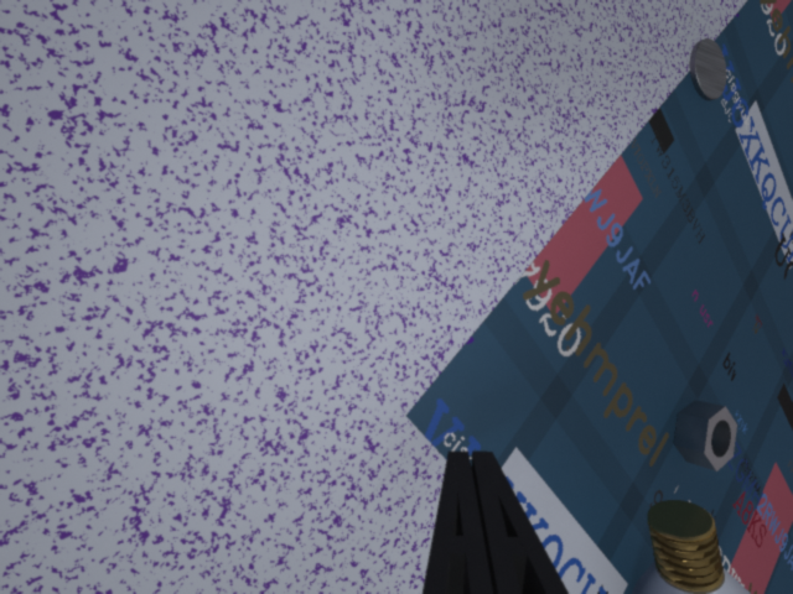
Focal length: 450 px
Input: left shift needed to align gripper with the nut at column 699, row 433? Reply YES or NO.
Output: NO.
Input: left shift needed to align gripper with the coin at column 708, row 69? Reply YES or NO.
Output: NO.
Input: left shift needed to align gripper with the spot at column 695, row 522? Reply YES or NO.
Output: NO.
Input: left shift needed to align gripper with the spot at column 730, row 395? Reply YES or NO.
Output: NO.
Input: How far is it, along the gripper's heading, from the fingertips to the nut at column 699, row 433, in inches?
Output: About 2.0 inches.
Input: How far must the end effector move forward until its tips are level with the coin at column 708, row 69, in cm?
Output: About 10.7 centimeters.
